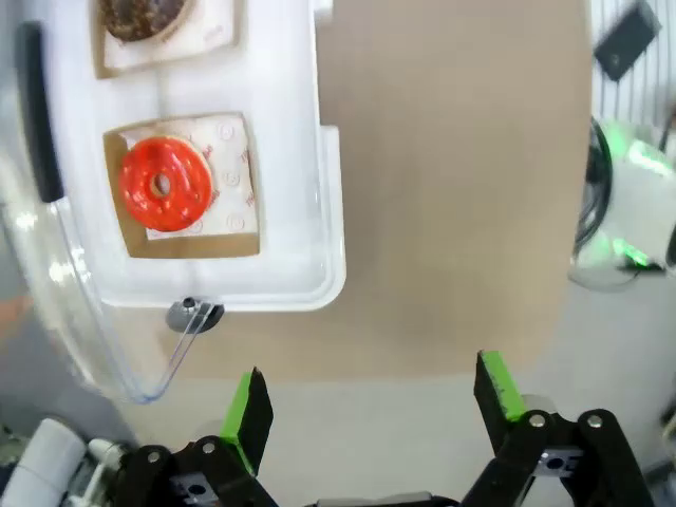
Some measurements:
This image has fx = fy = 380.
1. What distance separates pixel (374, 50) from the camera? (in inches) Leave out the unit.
11.6
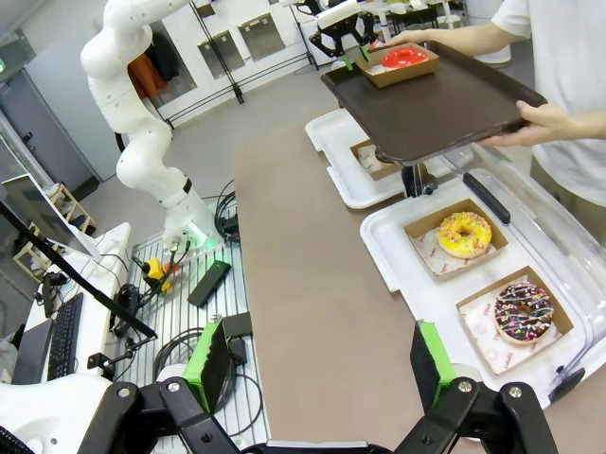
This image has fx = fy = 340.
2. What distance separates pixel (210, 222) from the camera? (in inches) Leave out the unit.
42.1
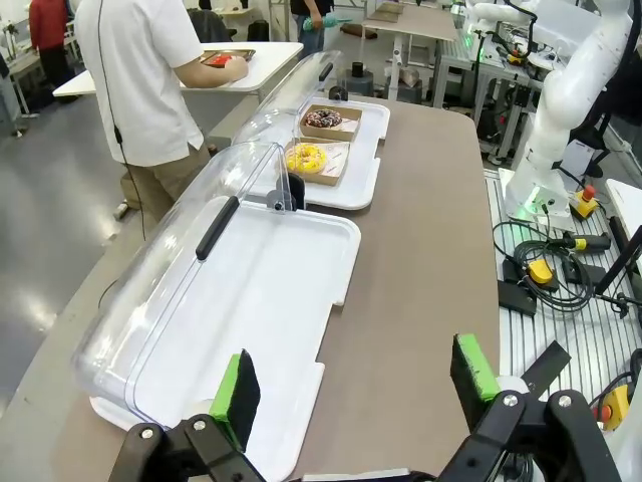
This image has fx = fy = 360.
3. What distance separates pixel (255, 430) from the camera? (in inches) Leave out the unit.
16.4
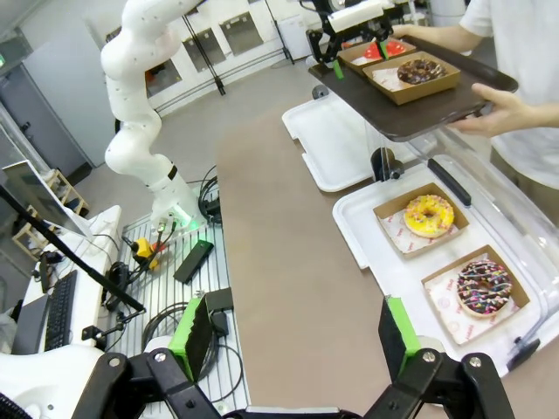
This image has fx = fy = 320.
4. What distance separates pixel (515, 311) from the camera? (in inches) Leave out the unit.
14.5
